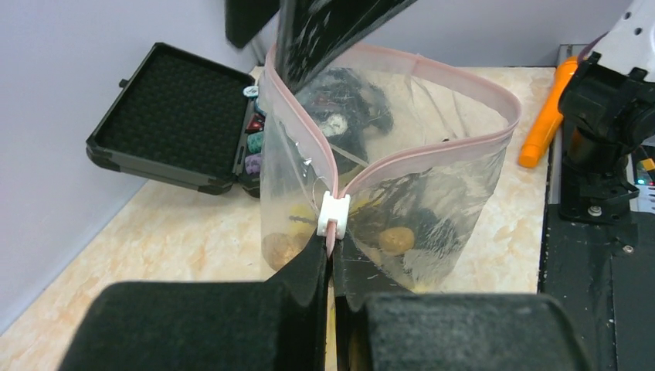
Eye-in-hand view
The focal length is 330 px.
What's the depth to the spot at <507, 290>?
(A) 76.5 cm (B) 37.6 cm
B

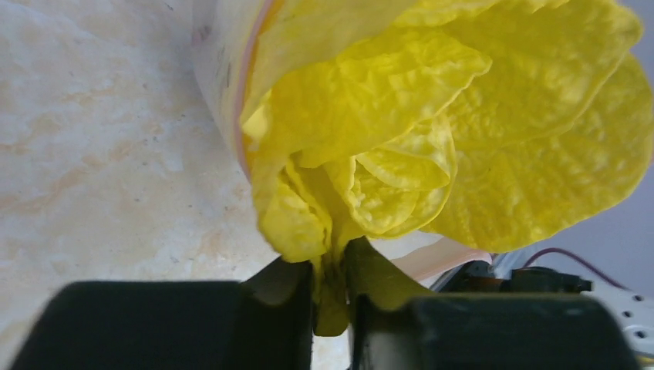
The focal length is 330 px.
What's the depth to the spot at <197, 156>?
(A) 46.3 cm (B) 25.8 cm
B

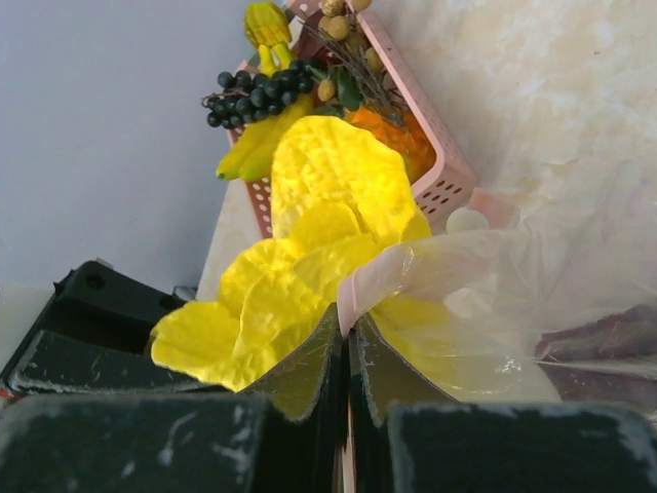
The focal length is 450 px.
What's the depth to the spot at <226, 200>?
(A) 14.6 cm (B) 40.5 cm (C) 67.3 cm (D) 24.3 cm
C

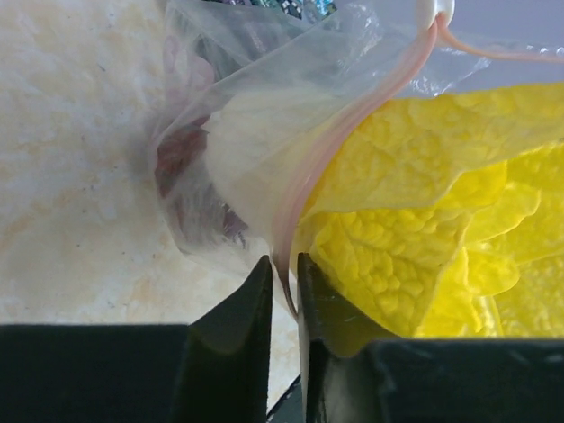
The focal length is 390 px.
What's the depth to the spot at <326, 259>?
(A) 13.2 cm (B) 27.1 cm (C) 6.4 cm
A

